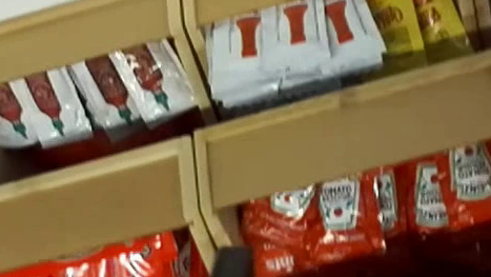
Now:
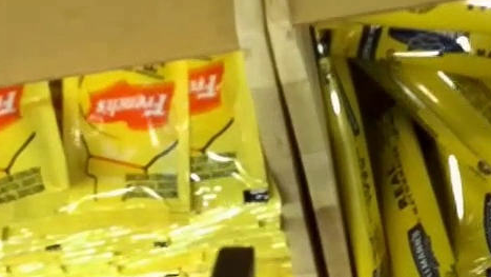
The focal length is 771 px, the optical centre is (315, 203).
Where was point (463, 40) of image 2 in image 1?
out of view
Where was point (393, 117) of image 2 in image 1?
out of view
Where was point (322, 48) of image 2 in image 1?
out of view
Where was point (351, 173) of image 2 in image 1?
out of view
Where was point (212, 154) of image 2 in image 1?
out of view
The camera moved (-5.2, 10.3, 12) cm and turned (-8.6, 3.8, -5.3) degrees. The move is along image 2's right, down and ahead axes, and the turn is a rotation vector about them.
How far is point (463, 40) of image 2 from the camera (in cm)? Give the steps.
In image 1: out of view, so can't triangulate
Estimated depth ≈ 23.1 cm
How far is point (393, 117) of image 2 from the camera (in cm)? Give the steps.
In image 1: out of view, so can't triangulate
Estimated depth ≈ 27.6 cm
